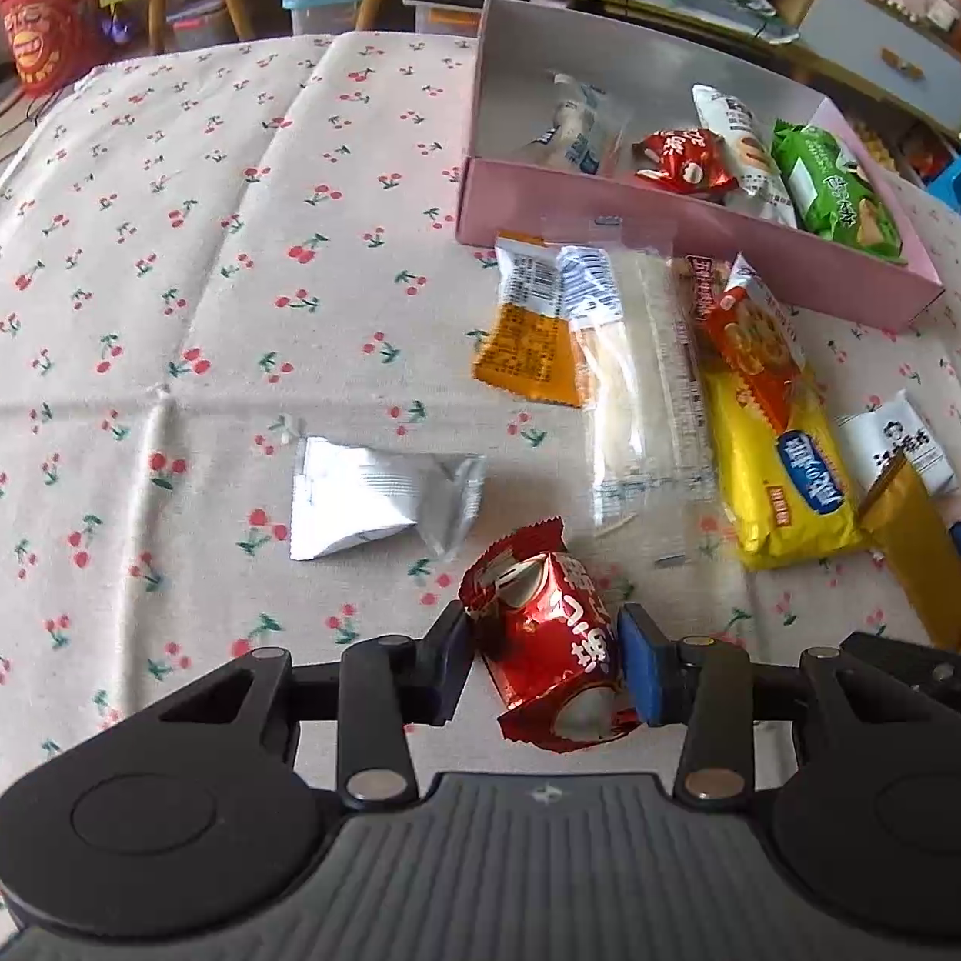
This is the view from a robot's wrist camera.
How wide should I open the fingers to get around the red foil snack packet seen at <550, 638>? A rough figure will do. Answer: approximately 3 cm
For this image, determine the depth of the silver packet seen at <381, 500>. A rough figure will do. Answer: approximately 16 cm
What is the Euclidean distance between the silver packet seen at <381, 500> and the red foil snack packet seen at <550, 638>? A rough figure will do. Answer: approximately 6 cm
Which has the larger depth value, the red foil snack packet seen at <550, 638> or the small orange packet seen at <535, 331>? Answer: the small orange packet
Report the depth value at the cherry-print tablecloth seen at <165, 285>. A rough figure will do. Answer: approximately 19 cm
